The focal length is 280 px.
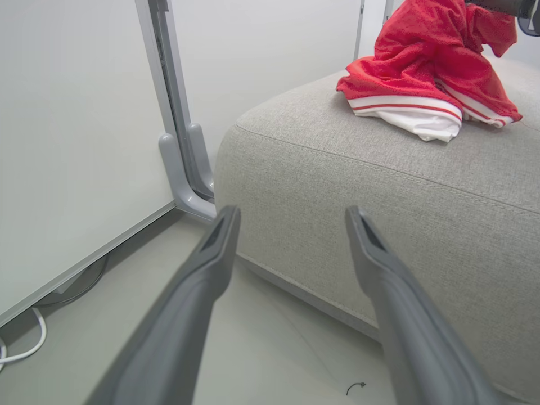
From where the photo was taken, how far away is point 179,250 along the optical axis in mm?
675

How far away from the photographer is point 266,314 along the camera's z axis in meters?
0.52

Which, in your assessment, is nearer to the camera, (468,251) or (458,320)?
(468,251)

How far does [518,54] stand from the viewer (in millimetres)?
941

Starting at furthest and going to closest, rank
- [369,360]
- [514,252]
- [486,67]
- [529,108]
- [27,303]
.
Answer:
[27,303] > [369,360] > [529,108] > [486,67] > [514,252]

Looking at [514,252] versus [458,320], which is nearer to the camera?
[514,252]

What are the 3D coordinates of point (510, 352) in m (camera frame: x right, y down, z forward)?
(0.246, 0.156, 0.251)

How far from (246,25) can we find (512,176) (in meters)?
0.70

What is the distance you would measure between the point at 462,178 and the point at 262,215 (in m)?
0.25

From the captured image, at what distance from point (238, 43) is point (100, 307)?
0.67 metres

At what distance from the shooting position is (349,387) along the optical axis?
412 millimetres

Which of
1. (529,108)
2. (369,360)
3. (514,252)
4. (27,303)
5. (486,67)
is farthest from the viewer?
(27,303)

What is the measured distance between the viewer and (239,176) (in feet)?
1.32

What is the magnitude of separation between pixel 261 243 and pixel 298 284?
84mm

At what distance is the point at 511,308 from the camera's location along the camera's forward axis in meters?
0.23

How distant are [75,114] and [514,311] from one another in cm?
64.0

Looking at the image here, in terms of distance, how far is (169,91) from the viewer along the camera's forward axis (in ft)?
1.99

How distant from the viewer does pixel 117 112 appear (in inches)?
20.37

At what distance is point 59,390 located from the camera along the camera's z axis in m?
0.44

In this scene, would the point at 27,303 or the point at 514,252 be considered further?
the point at 27,303

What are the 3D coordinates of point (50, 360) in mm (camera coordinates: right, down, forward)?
(-360, 261, 480)

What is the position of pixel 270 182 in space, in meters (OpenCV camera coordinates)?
(0.002, -0.027, 0.363)

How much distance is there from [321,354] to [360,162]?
339 millimetres
